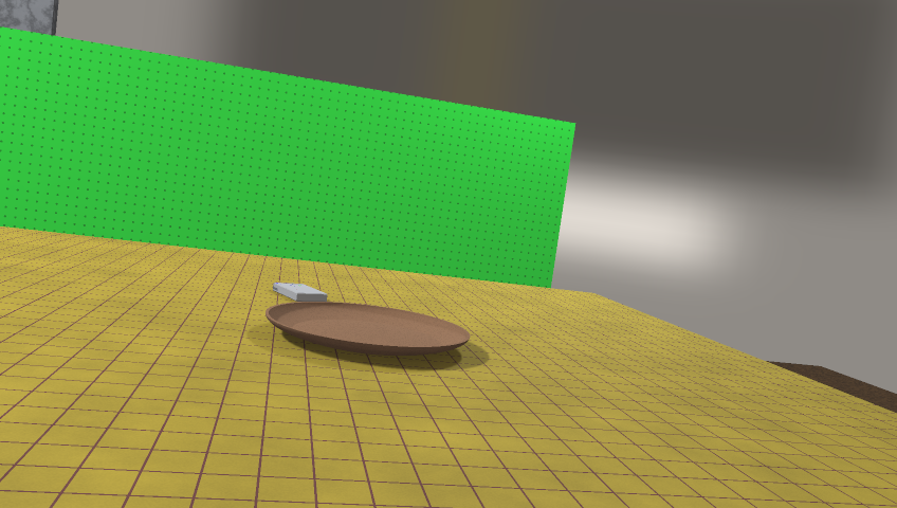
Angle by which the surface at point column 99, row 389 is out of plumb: 90°
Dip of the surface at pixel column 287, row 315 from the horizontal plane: 25°
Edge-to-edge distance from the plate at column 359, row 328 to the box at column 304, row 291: 7.1 cm
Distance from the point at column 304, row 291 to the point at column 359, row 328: 13.2 cm
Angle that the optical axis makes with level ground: 5°
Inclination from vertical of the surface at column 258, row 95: 0°
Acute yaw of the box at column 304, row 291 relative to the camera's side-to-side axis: 53°
